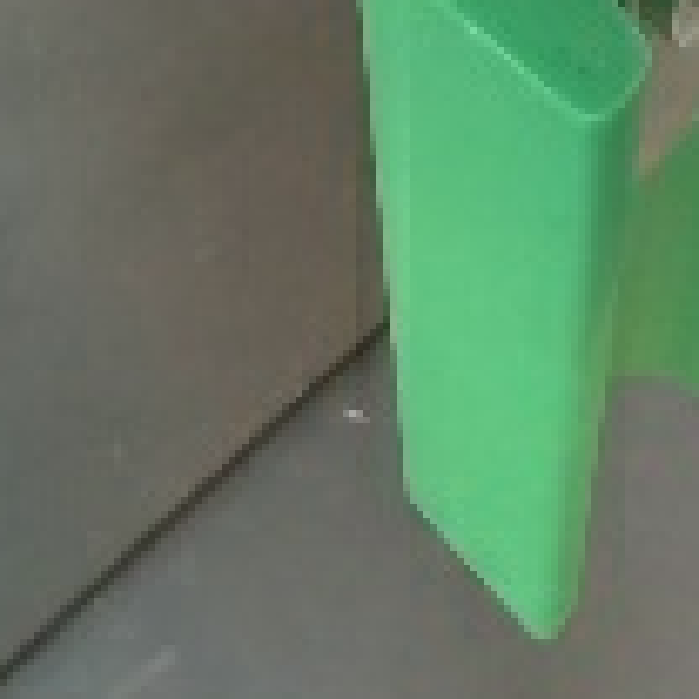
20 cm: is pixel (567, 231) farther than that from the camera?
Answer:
No
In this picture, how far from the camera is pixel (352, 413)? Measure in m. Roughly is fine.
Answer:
Roughly 0.38 m
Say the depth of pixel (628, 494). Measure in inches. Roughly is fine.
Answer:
Roughly 14 in
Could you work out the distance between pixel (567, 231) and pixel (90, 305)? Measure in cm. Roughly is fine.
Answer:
Roughly 24 cm
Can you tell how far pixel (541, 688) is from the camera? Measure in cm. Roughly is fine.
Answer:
Roughly 33 cm
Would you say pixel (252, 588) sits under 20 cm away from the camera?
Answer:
No
